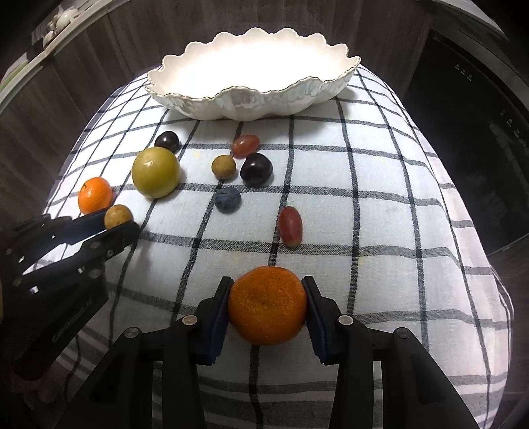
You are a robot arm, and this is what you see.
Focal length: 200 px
> If a person has spotted the dark fruit at (256, 170), is looking rightward in the picture the right advice for finding the green fruit at (155, 167)? Format: JSON
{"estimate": "no"}
> In a left-right flipped copy of this picture, which side would the dark fruit at (256, 170) be on relative to the green fruit at (155, 167), right or left? Format: JSON
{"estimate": "left"}
